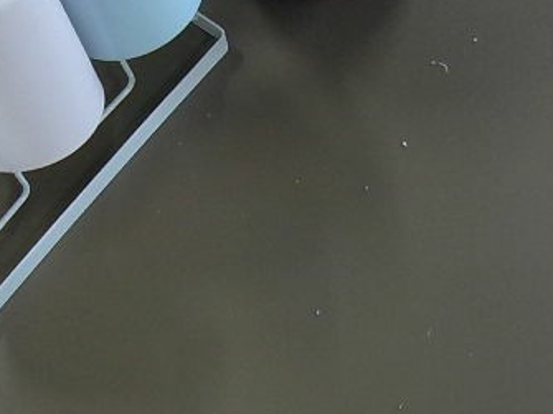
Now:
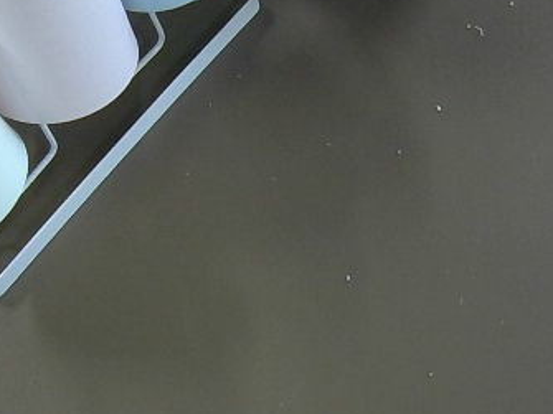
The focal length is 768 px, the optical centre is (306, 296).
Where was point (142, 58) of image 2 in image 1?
[111, 102]
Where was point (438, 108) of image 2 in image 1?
[403, 143]
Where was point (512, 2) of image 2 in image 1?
[475, 38]
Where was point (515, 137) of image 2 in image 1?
[480, 171]
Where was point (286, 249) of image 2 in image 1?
[256, 286]
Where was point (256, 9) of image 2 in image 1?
[225, 49]
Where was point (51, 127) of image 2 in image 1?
[23, 173]
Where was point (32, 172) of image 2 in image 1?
[3, 216]
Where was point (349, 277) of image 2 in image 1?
[318, 312]
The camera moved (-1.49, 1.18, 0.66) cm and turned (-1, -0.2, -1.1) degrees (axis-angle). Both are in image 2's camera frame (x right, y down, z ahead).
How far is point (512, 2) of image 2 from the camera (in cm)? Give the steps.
Same point in image 1: (475, 38)
Lens distortion: small
Corrected for the turn = (475, 38) rotated by (1, 0.2, 1.1) degrees = (484, 26)
Parallax in x = 484 - 512 = -28 px
Pixels from centre = 484 - 306 = 178 px
Depth = (focal length * move right - pixels from centre * move ahead) / parallax = (768 * (-1.49) - 178 * 0.66) / (-28) = (-1144.32 - 117.48) / (-28) = -1261.8 / (-28) = 45.1 cm
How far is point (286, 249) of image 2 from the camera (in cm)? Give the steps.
Same point in image 1: (256, 286)
Lens distortion: small
Corrected for the turn = (256, 286) rotated by (1, 0.2, 1.1) degrees = (259, 272)
Parallax in x = 259 - 286 = -27 px
Pixels from centre = 259 - 306 = -47 px
Depth = (focal length * move right - pixels from centre * move ahead) / parallax = (768 * (-1.49) - (-47) * 0.66) / (-27) = (-1144.32 - (-31.02)) / (-27) = -1113.3 / (-27) = 41.2 cm
